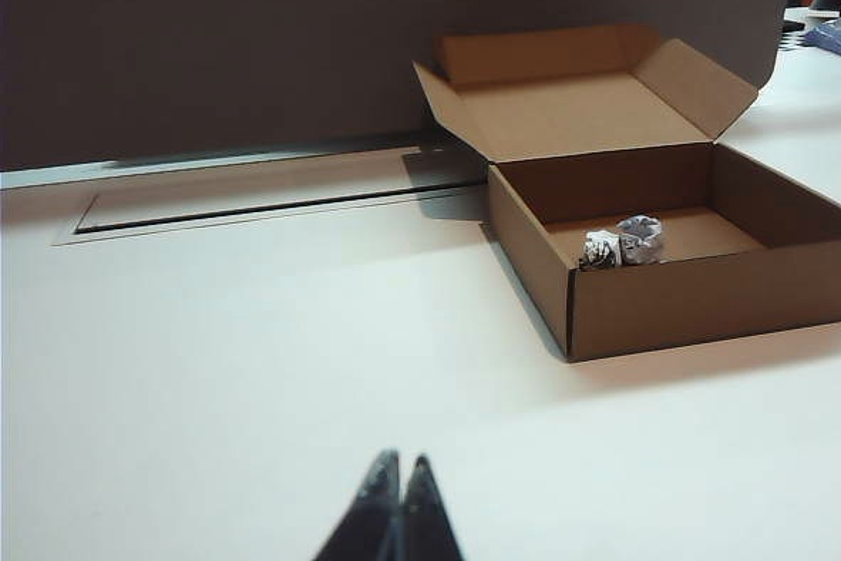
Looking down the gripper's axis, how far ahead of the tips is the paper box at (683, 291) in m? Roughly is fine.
0.25
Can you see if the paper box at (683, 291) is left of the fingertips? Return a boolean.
false
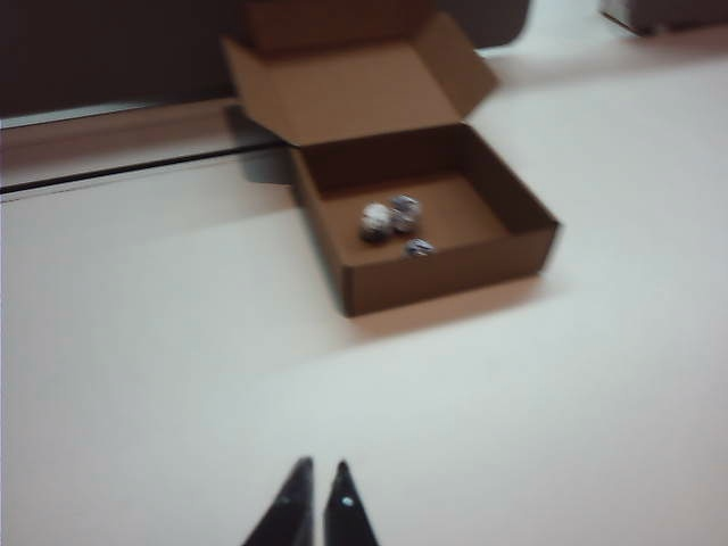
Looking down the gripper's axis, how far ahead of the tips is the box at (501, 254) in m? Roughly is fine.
0.35
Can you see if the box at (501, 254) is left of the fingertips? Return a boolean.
false
